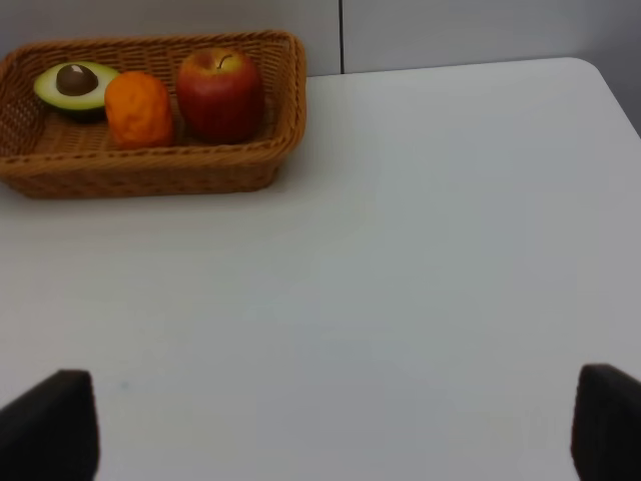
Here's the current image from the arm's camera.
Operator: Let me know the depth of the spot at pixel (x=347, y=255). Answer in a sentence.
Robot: It's about 19.4 inches away.
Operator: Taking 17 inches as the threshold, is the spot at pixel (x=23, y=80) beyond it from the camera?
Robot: Yes.
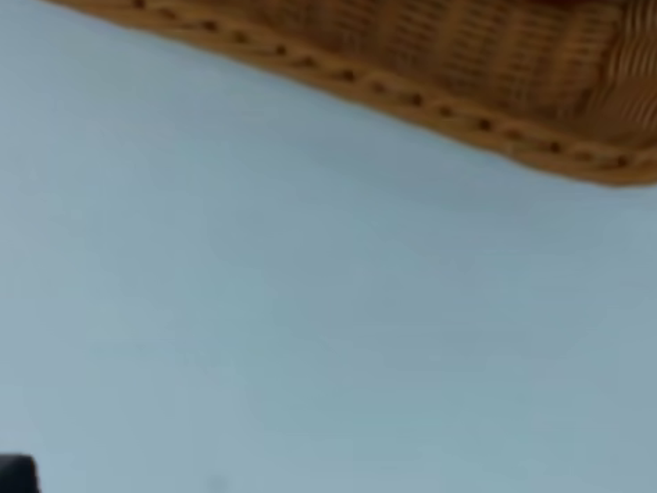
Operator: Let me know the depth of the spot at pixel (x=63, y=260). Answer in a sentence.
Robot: It's about 14.1 inches away.
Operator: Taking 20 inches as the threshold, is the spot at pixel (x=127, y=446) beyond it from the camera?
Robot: No.
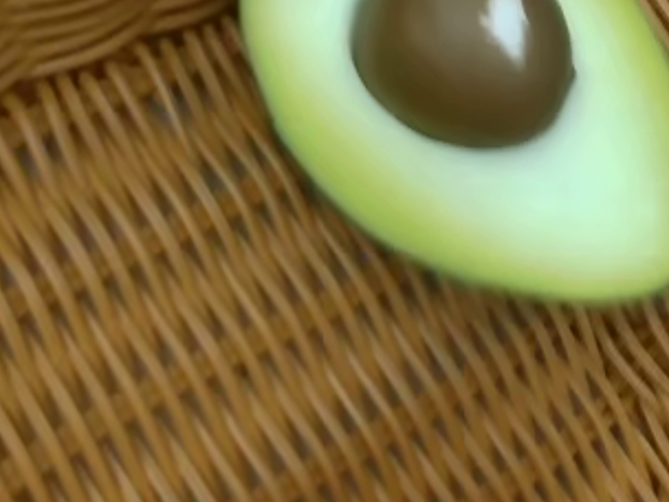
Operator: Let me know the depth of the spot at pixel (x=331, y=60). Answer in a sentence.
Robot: It's about 8.0 inches away.
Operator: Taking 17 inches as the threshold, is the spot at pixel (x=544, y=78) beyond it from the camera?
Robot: No.
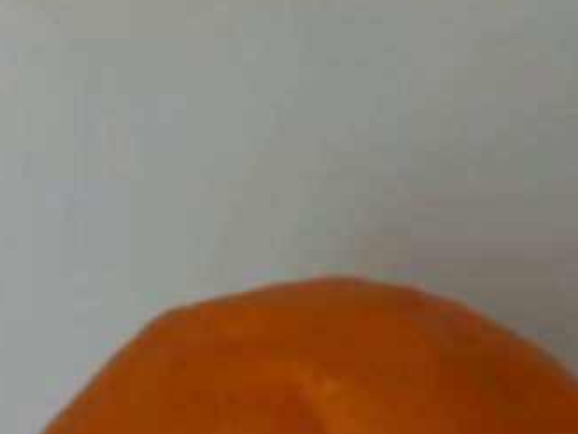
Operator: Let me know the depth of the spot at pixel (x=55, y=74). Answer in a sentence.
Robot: It's about 7.4 inches away.
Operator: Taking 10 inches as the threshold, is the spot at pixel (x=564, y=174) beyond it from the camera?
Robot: No.
